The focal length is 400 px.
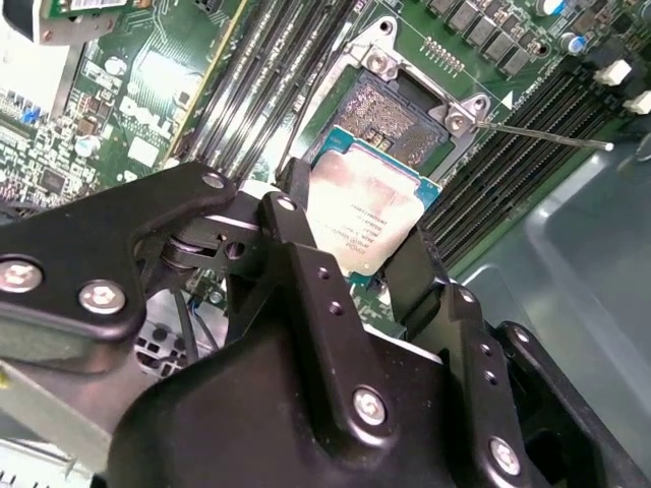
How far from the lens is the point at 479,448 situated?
0.067 m

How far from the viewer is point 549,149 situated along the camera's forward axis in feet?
0.647

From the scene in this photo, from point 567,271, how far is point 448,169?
7.4 cm

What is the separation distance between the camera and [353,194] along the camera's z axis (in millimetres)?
147

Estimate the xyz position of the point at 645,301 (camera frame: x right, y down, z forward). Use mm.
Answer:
(119, 22, 147)

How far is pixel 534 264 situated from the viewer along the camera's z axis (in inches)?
7.88

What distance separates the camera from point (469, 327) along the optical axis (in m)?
0.103

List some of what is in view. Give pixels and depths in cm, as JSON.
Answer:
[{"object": "cpu", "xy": [371, 218], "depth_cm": 15.1}, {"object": "open motherboard socket", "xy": [392, 113], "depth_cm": 19.0}, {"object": "thin socket lever", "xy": [539, 133], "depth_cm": 14.9}]

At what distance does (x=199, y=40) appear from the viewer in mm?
179

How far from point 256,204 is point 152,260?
0.119 ft

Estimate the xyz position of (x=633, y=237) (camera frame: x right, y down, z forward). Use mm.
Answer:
(128, -1, 165)

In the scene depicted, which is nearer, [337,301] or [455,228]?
[337,301]

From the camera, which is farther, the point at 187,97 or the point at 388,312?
the point at 388,312

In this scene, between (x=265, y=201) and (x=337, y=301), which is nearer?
(x=337, y=301)

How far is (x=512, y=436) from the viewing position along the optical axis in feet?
0.246

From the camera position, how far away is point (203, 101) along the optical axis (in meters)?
0.187

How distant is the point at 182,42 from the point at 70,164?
0.094 meters

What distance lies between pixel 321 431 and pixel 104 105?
19.7cm
